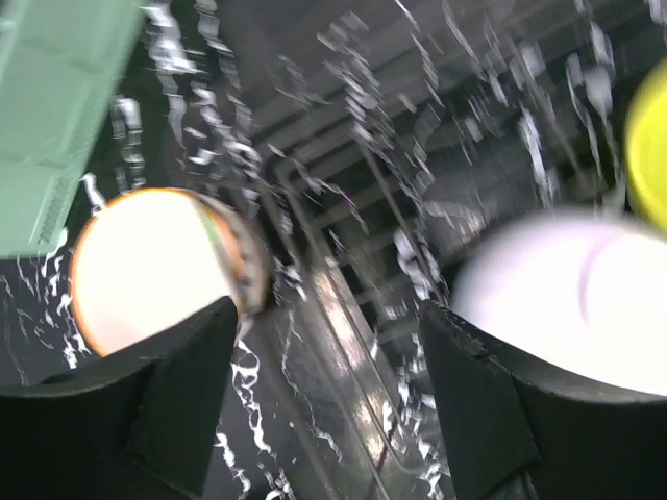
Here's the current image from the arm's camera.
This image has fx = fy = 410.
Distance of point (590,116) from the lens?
25.9 cm
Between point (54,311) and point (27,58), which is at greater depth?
point (54,311)
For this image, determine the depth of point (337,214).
30.0 cm
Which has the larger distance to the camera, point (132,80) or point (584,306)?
point (132,80)
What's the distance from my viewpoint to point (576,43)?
25.8 cm
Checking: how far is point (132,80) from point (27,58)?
7.6 cm
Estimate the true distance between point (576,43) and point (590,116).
4.8 cm
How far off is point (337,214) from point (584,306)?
17.8 cm
